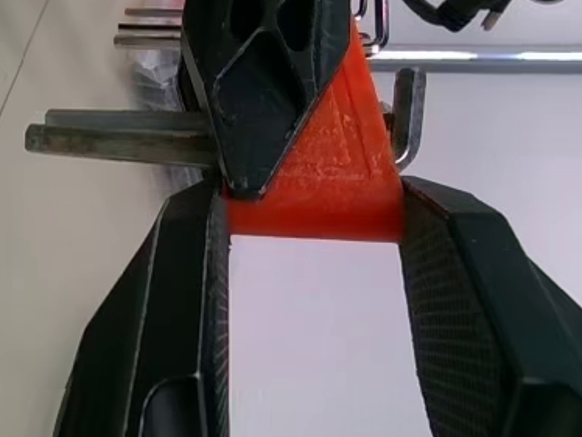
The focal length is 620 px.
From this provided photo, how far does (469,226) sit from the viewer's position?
0.259ft

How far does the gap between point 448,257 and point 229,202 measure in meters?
0.031

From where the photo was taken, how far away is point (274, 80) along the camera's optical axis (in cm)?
9.7

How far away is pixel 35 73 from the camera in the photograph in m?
0.336

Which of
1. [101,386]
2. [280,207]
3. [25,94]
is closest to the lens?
[101,386]

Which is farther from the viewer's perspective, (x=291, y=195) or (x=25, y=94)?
(x=25, y=94)

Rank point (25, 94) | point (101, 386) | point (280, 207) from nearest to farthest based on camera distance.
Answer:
1. point (101, 386)
2. point (280, 207)
3. point (25, 94)

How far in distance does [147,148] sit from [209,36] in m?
0.020

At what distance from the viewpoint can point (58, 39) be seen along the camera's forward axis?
361 mm

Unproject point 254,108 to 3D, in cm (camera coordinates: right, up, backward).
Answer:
(-0.6, 1.7, -9.4)

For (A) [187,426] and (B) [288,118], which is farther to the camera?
(B) [288,118]

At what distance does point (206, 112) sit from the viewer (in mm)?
94

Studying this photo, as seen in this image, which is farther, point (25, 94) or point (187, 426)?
point (25, 94)

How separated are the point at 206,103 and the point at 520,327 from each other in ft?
0.175

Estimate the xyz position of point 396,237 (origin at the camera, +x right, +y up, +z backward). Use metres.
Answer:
(0.015, -0.003, -0.095)

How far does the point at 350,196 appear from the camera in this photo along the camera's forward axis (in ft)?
0.303

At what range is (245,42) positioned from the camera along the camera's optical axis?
0.095 m

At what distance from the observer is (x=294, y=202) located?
0.298 feet

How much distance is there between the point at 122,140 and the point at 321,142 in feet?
0.101

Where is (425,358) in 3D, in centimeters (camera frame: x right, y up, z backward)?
(1.7, -1.8, -8.5)

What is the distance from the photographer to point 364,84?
0.342 feet
